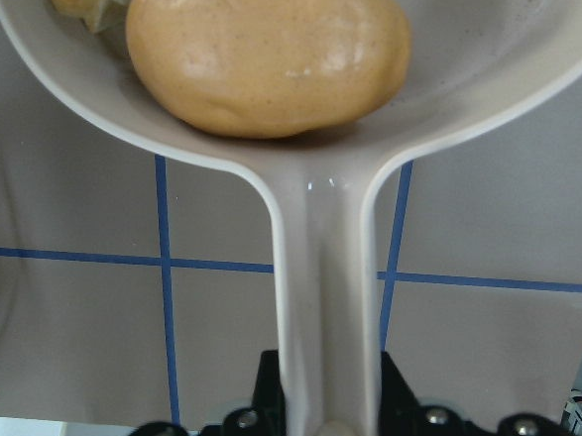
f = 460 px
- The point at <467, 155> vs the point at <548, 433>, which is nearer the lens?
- It's the point at <548, 433>.
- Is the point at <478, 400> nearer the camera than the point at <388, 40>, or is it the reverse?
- The point at <388, 40>, I think.
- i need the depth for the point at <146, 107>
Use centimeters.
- I'd say 16.5 centimeters.
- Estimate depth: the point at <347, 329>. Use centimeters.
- It's about 13.3 centimeters away.
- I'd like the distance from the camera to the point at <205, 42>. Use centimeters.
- That's 13.9 centimeters.
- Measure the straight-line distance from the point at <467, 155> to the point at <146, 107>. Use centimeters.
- Looks like 33.9 centimeters.
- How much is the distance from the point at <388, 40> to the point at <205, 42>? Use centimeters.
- Around 5.6 centimeters, point to point.
